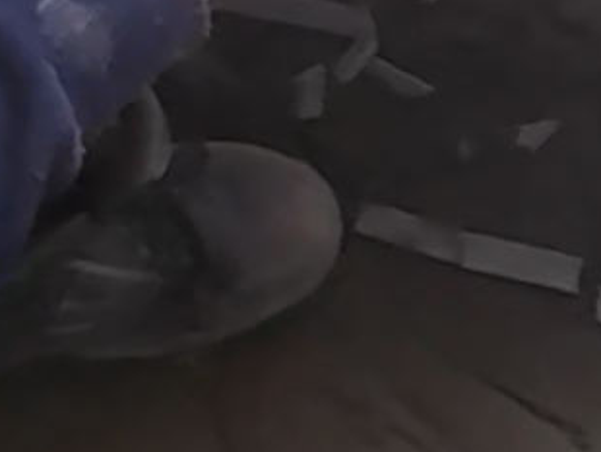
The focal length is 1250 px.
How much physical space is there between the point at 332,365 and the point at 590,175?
0.614 ft

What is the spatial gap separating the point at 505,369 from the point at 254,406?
0.449 feet

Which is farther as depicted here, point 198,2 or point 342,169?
point 342,169

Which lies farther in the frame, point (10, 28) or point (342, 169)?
point (342, 169)

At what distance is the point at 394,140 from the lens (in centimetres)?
73.3

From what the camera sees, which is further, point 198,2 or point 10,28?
point 198,2

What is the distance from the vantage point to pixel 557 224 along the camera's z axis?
27.92 inches

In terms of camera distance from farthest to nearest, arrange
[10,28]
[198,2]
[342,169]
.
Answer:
[342,169] > [198,2] > [10,28]

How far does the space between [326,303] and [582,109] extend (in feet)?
0.642

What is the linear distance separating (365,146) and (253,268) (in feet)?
0.402

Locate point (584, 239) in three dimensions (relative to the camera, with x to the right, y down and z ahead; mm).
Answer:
(161, 7, 705)

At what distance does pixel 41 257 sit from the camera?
0.539 meters

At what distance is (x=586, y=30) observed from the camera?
0.776 meters

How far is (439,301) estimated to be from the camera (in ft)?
2.300

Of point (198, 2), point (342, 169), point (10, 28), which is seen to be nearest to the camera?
point (10, 28)

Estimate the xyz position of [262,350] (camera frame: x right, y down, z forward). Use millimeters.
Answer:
(-21, 68, 699)

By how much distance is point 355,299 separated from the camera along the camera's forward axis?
703 millimetres

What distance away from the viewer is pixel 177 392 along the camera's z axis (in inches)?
27.37

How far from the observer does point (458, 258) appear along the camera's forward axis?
70.8cm

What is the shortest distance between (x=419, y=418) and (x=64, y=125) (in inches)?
16.42

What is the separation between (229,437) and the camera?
683mm

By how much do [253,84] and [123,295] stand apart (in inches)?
7.11

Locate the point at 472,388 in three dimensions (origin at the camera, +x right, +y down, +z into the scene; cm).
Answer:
(9.3, 8.7, 68.1)
